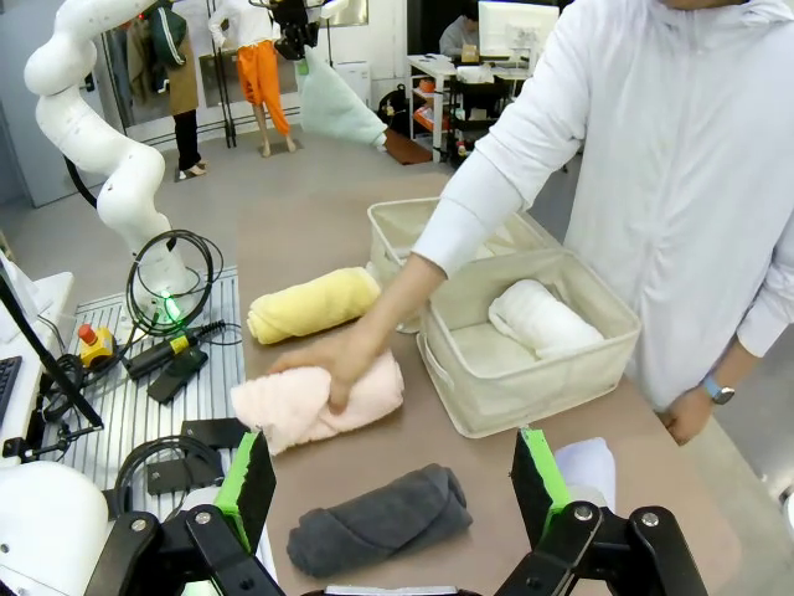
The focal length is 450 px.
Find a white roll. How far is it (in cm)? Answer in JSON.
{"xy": [540, 318], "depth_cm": 67.9}
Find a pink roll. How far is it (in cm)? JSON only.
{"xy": [310, 402], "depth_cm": 57.0}
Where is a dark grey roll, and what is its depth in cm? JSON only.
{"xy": [379, 519], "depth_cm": 45.6}
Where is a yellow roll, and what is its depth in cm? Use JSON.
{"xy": [310, 303], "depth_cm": 73.2}
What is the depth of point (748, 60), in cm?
33.0
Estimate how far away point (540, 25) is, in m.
2.75
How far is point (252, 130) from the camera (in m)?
4.05
